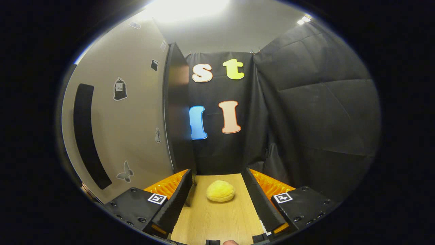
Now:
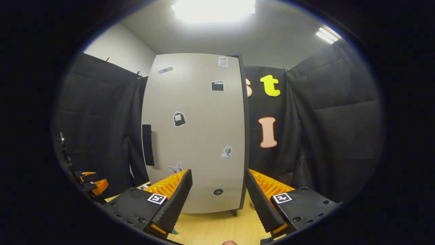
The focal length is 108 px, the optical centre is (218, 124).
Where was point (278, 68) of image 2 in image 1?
[245, 52]
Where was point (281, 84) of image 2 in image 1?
[246, 67]
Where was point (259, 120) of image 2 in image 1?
[220, 104]
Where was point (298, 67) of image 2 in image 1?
[266, 48]
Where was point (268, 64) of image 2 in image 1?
[235, 49]
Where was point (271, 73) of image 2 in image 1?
[235, 57]
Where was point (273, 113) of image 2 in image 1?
[234, 97]
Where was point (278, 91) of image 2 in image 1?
[241, 74]
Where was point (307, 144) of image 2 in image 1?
[275, 129]
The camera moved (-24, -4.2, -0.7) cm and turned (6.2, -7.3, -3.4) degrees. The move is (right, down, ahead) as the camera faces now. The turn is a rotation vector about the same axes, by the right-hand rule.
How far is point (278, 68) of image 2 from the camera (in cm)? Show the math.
In image 1: (245, 52)
Lens distortion: too large to triangulate
Depth: about 101.3 cm
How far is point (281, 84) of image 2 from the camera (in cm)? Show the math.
In image 1: (246, 67)
Lens distortion: too large to triangulate
Depth: about 96.9 cm
